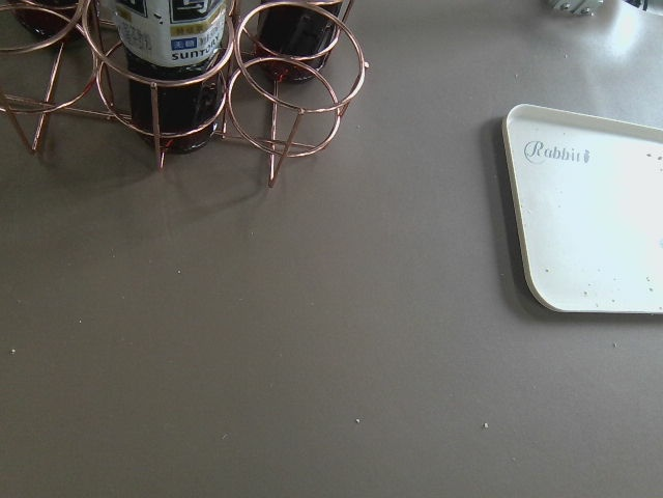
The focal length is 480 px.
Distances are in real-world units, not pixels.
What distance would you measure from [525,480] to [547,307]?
0.150 m

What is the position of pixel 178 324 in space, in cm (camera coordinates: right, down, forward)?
(-11.2, 5.3, 35.2)

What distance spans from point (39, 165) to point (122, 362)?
159 millimetres

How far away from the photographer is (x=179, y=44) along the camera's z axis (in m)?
0.275

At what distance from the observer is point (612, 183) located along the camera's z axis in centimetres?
52.8

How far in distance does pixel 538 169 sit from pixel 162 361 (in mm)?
405

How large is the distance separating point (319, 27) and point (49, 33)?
0.212 m

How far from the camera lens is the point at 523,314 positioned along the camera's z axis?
444 millimetres

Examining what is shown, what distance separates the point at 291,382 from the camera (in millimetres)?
364

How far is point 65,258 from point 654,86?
686 millimetres

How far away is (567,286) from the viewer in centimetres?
46.5

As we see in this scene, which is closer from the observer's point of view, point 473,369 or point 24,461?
point 24,461

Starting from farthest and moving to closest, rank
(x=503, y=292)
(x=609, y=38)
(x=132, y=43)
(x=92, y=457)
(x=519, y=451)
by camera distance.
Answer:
(x=609, y=38) → (x=503, y=292) → (x=519, y=451) → (x=92, y=457) → (x=132, y=43)

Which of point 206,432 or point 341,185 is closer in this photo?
point 206,432

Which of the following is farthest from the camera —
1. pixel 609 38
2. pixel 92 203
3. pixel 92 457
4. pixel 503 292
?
pixel 609 38

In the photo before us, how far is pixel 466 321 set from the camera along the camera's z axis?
42.4 centimetres

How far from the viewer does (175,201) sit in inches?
14.90

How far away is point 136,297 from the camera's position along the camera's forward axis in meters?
0.349

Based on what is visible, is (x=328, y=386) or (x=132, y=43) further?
(x=328, y=386)

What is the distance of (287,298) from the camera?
15.03 inches

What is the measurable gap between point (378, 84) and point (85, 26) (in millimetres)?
276

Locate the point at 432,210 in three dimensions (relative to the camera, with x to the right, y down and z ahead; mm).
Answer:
(94, -39, 449)

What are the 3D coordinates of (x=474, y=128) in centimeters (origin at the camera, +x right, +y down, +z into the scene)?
(14.7, -12.7, 49.5)
